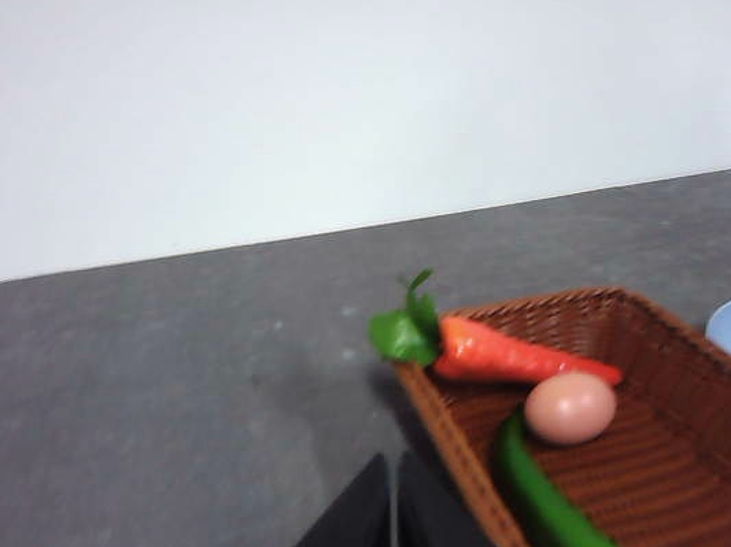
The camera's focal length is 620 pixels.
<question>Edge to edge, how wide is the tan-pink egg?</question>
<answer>roughly 0.06 m</answer>
